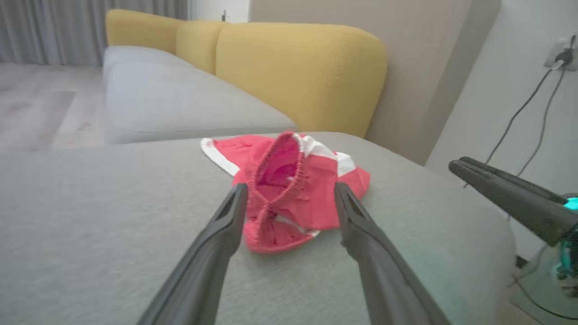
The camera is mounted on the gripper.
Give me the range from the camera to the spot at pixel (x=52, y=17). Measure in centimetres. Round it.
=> 225 centimetres.
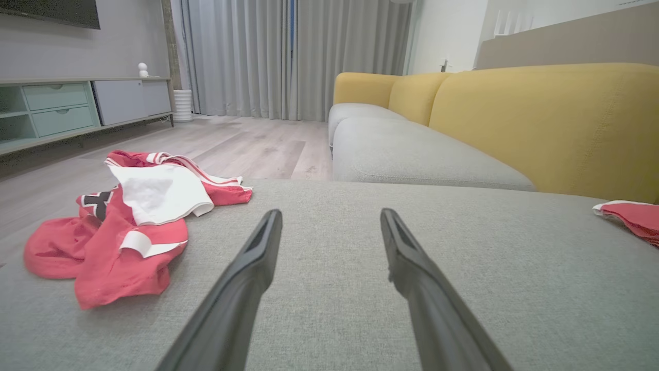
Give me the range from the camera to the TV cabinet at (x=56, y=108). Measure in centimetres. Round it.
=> 147 centimetres.
